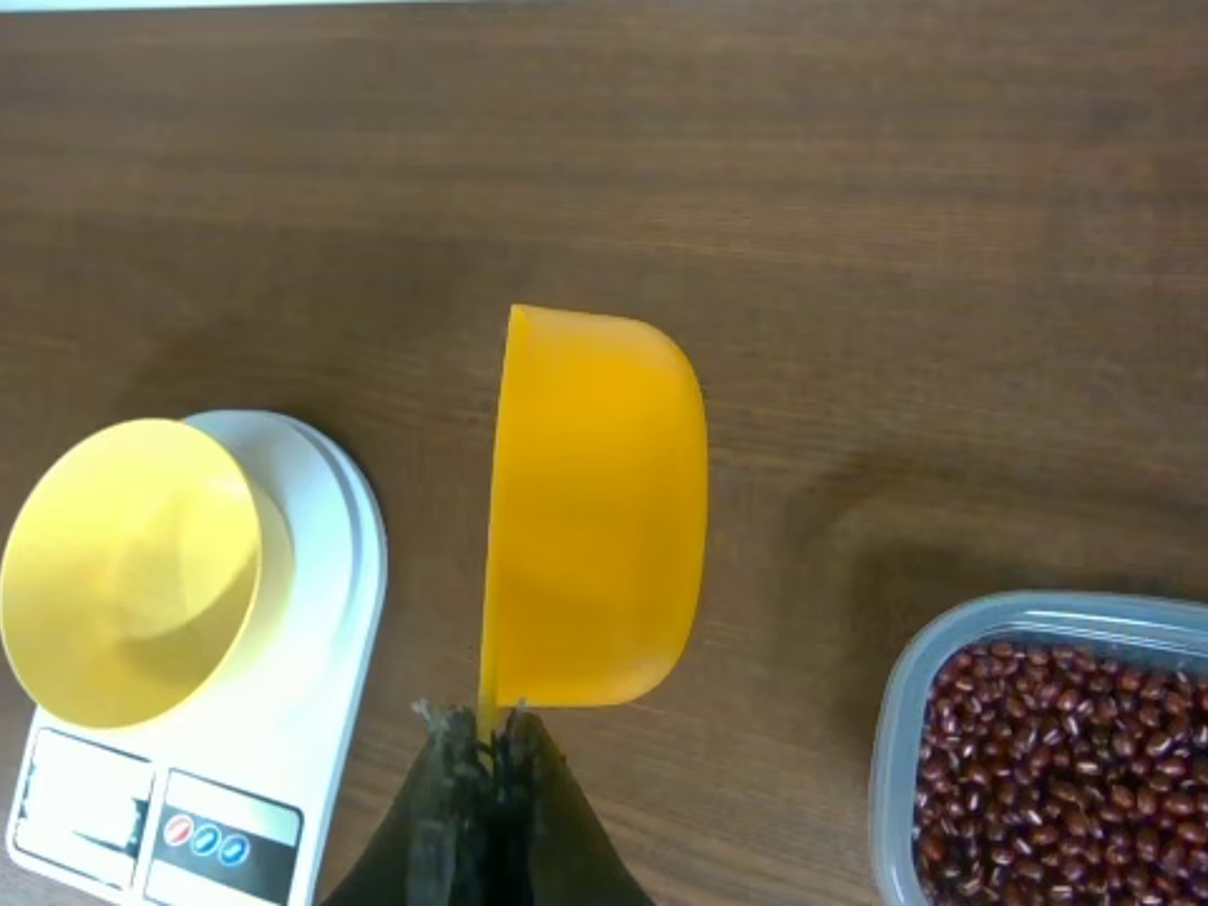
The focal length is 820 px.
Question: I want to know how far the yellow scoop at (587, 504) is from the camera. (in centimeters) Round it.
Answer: 10

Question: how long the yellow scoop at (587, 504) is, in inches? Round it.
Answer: 2

